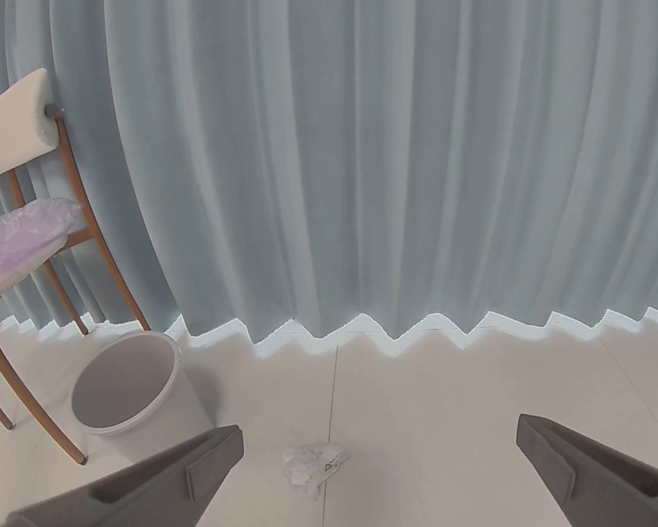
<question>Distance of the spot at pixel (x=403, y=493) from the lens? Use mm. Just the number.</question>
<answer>442</answer>
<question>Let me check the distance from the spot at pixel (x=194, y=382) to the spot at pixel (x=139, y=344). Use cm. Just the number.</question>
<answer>23.8</answer>
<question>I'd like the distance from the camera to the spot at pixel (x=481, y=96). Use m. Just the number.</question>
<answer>0.477</answer>
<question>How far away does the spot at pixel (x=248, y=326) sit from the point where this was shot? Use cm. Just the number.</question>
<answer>76.4</answer>
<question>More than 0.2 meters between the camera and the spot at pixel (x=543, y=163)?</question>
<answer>Yes</answer>
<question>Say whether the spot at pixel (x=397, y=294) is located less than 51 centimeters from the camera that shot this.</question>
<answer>No</answer>
